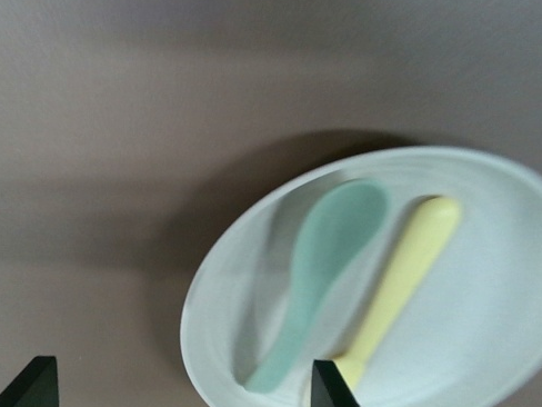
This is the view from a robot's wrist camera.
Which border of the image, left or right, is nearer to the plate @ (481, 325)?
right
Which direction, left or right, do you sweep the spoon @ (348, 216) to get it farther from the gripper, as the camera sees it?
right
